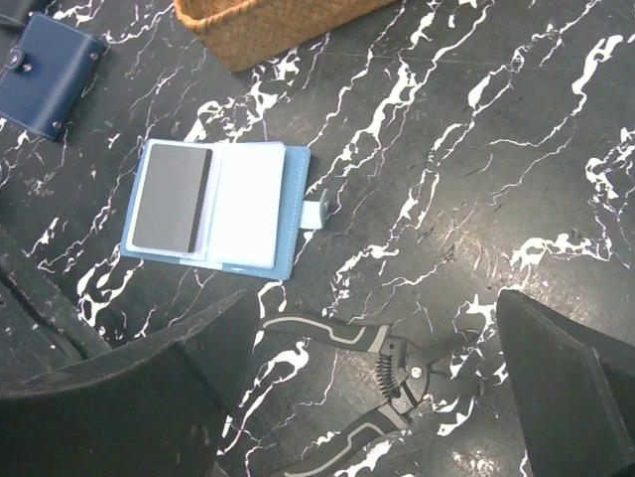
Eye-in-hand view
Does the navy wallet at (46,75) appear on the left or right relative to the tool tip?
Left
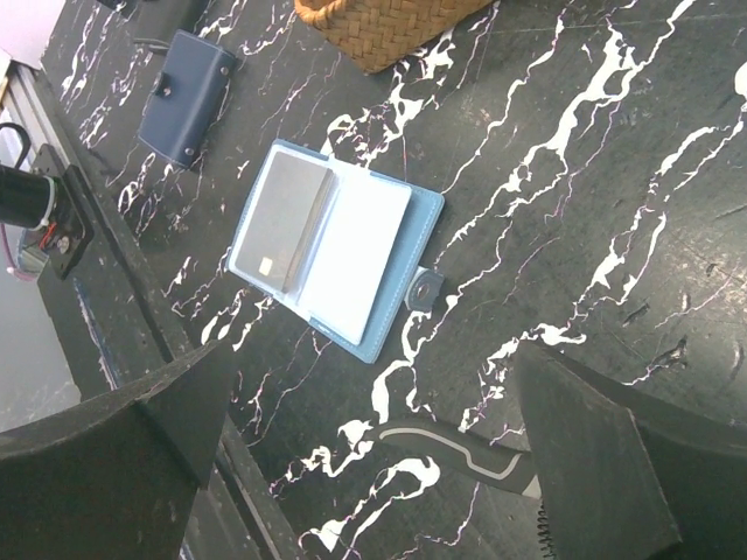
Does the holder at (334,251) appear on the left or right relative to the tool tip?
Left
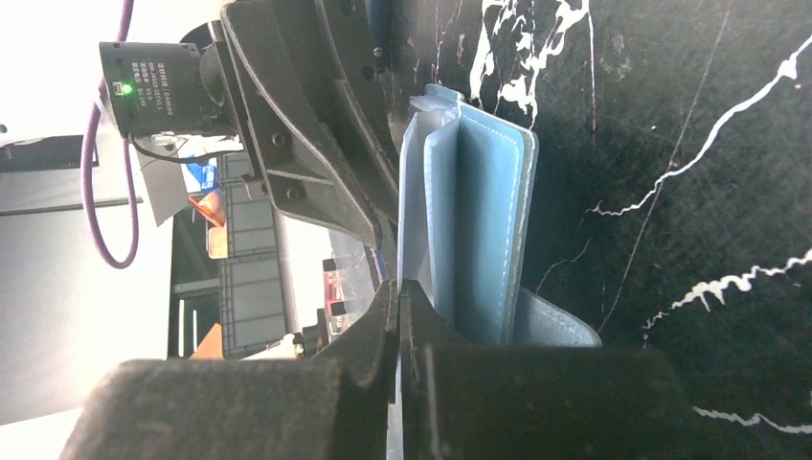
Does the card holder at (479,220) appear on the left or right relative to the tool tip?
Right
